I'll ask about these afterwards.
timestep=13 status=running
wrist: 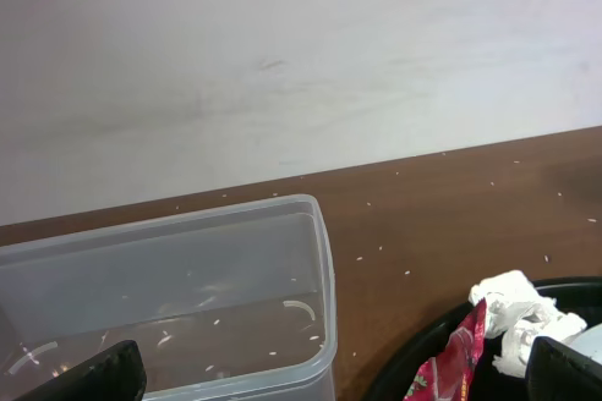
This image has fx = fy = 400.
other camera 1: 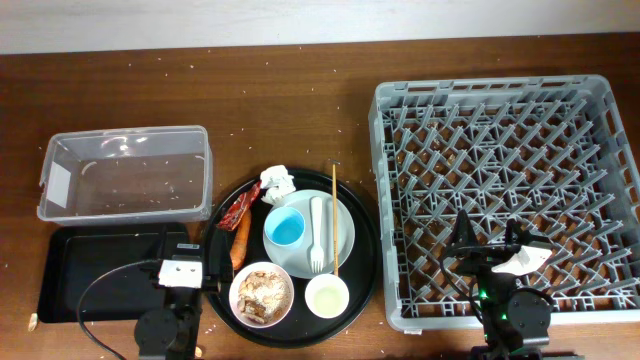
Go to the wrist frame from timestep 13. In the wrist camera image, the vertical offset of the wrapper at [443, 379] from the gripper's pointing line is 5.2 inches down.
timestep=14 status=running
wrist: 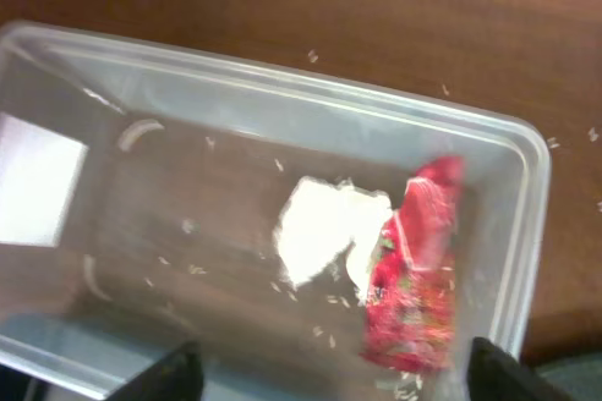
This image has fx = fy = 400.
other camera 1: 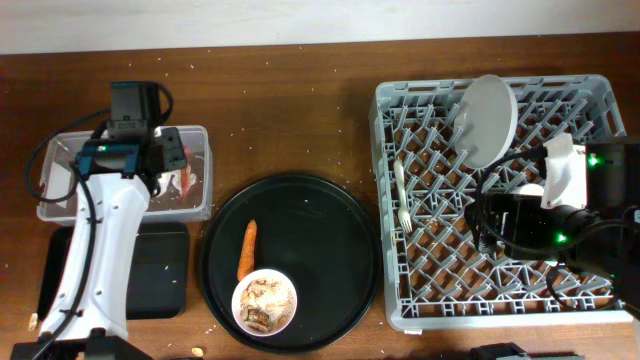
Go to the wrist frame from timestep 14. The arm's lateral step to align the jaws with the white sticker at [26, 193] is 8.3 inches left.
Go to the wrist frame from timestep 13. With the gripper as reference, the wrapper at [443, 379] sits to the right.
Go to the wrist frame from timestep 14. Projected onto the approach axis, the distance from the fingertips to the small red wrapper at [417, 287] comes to 6.5 inches.
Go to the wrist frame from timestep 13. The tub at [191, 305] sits 12.4 inches from the gripper's fingertips.
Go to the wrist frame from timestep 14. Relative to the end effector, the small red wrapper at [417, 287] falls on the right.
